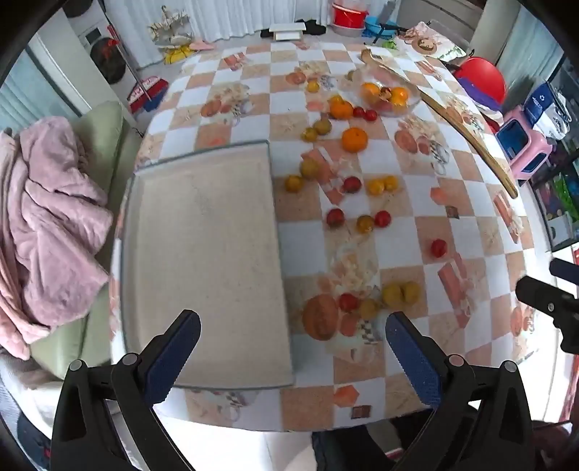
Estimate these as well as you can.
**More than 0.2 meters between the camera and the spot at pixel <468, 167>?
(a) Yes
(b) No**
(a) Yes

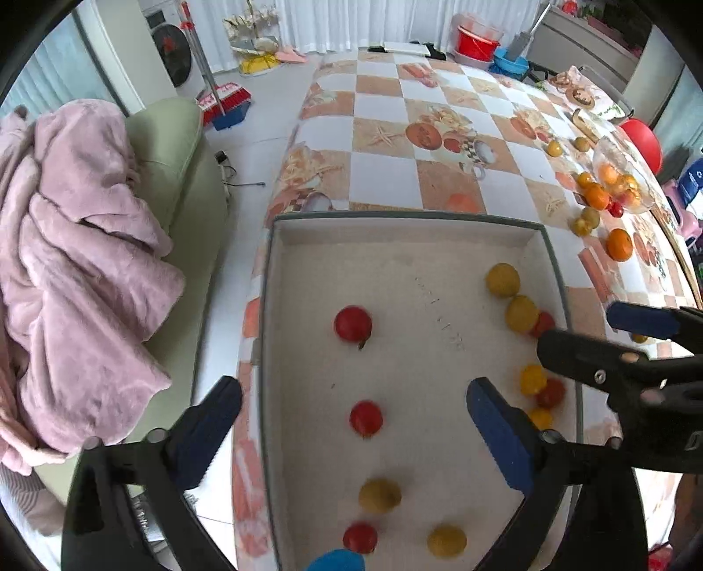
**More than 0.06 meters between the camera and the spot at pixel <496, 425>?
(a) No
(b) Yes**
(b) Yes

